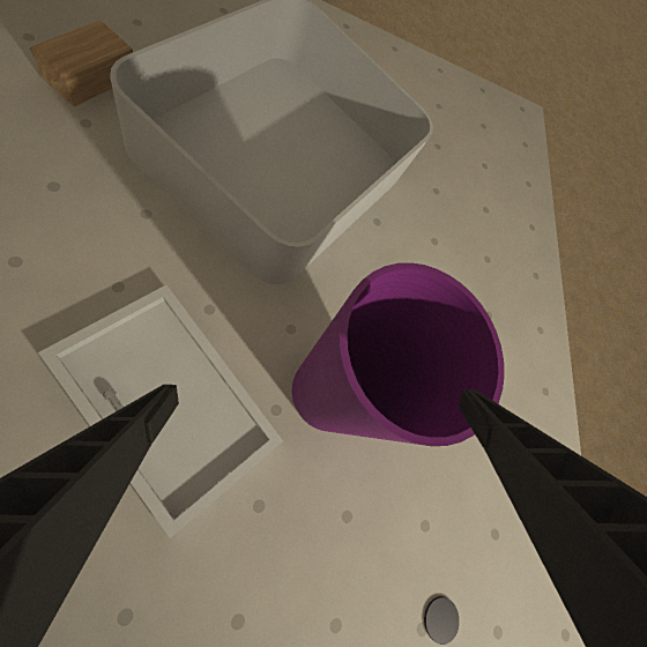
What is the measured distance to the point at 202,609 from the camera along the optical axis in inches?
7.46

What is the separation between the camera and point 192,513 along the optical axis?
19.2 centimetres

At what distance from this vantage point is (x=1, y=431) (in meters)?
0.186

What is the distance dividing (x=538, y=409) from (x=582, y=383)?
1.553m

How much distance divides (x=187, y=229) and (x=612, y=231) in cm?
237.5

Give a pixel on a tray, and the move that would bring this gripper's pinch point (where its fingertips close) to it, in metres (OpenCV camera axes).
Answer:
(205, 415), offset (-0.066, 0.026, 0.078)

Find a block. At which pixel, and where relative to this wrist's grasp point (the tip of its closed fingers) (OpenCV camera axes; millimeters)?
(80,61), offset (-152, -192, 100)

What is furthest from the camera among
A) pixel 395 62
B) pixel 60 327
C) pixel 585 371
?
pixel 585 371

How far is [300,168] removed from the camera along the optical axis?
29.4cm

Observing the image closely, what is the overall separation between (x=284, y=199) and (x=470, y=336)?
0.580 ft

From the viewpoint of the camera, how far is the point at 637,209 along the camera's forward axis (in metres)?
2.098

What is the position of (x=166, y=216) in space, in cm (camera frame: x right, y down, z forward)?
(-10.4, -7.1, 24.9)

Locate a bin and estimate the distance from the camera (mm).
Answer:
(268, 129), 295 mm

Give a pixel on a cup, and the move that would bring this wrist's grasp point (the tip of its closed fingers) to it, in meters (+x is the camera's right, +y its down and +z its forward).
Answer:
(401,359), offset (0.045, -0.006, 0.074)

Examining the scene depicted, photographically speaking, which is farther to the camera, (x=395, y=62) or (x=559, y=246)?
(x=559, y=246)

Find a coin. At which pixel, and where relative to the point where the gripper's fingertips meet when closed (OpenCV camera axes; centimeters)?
(441,621), offset (7.2, 14.9, 8.5)

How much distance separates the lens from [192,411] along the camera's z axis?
8.41 inches

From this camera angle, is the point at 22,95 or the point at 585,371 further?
the point at 585,371

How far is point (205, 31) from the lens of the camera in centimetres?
24.4

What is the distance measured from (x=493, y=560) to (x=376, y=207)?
10.55 inches

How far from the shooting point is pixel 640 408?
5.292ft

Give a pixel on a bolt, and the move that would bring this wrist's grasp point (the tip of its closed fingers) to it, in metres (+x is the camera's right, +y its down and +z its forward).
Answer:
[112,399], offset (-0.110, 0.013, 0.061)

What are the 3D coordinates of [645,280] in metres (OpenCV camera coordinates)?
(1.639, -0.221, 1.915)
